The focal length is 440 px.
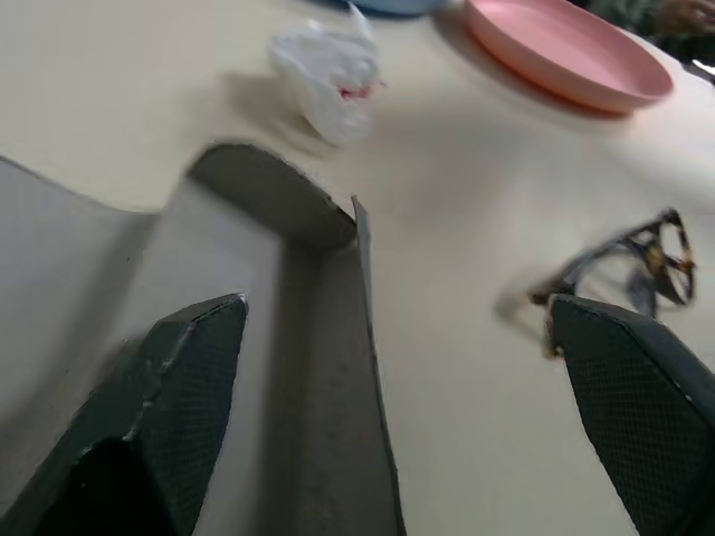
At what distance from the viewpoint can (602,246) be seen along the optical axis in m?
0.215

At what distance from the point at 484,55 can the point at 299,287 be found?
0.950ft

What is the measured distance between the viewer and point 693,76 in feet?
1.627

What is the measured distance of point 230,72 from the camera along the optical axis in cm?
22.6

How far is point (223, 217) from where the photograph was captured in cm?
15.4

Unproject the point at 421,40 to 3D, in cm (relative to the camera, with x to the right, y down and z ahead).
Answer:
(4.6, -17.1, 32.8)

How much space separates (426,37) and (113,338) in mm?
315

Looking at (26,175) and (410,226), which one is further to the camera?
(410,226)

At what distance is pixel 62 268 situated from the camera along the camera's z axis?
0.124 metres

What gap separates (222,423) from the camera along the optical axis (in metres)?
0.086

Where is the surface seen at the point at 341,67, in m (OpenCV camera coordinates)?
(-0.008, -0.088, 0.191)

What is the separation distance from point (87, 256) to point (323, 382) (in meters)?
0.079

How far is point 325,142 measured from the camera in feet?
0.687

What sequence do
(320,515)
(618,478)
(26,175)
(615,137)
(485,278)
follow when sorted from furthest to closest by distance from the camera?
(615,137) > (485,278) > (26,175) > (320,515) > (618,478)

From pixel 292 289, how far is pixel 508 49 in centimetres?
28.4

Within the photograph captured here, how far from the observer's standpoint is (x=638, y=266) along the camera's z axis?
0.703 feet

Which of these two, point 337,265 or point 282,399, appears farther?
point 337,265

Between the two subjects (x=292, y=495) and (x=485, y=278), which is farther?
(x=485, y=278)

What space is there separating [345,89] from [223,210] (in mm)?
81

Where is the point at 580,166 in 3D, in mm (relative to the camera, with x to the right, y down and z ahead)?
(134, -63, 268)

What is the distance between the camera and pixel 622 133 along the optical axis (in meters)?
0.326

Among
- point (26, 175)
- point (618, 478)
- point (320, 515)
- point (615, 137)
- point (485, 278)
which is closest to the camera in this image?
point (618, 478)

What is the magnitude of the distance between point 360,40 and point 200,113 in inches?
3.12
